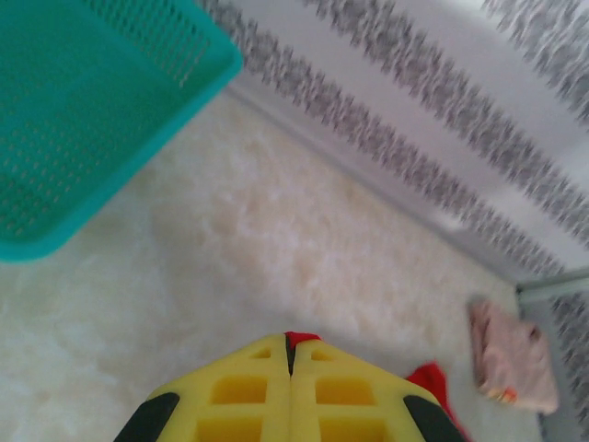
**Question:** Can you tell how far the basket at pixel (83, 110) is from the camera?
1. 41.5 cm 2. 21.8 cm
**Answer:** 1. 41.5 cm

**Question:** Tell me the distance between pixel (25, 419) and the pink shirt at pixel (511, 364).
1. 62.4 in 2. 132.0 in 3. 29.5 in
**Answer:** 3. 29.5 in

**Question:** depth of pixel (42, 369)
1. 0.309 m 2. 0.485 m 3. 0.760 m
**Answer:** 1. 0.309 m

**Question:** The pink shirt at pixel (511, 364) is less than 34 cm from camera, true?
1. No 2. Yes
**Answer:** 1. No

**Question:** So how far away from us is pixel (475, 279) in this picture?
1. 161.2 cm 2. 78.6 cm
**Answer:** 2. 78.6 cm

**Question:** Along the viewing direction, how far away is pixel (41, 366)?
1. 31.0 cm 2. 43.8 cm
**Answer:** 1. 31.0 cm

